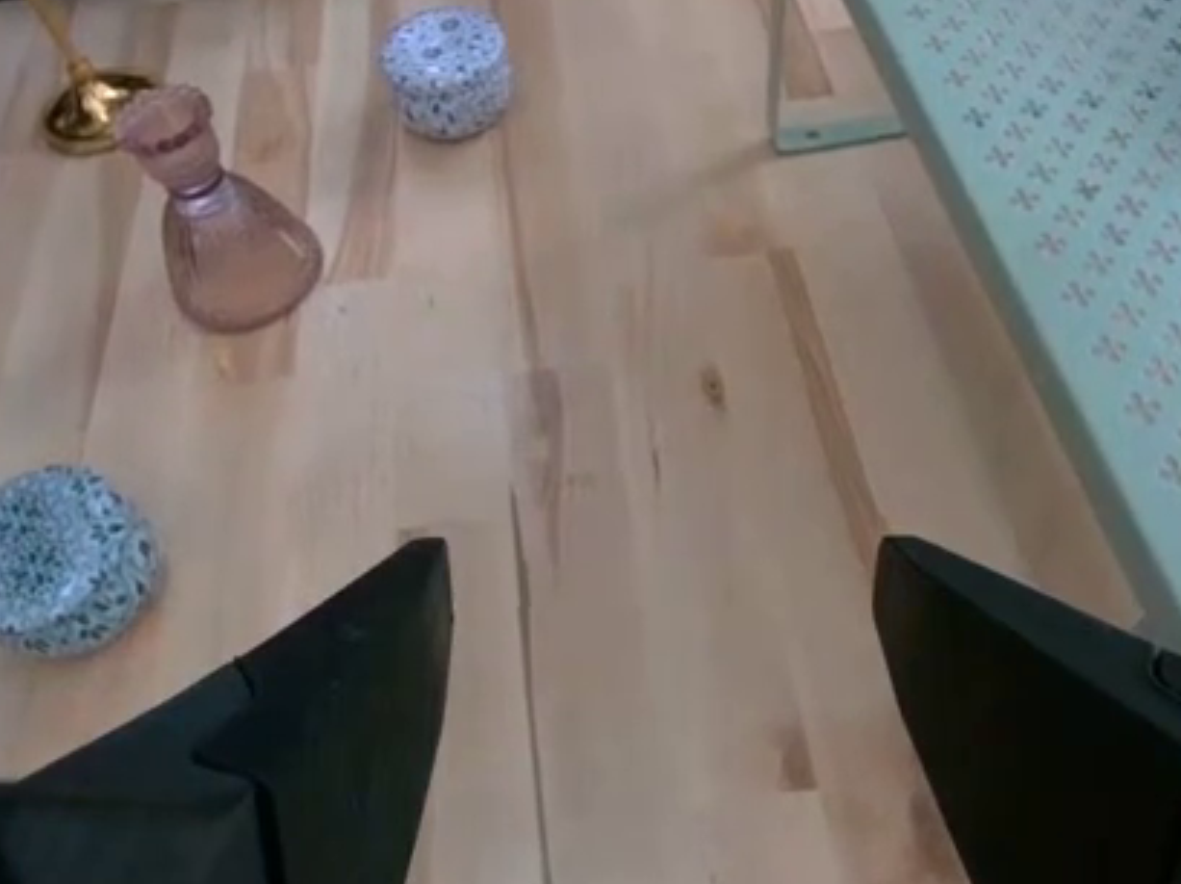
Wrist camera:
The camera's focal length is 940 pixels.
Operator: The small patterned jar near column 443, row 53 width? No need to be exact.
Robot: 6 cm.
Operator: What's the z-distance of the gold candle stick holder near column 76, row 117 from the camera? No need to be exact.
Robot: 50 cm.
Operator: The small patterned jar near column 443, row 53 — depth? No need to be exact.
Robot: 44 cm.
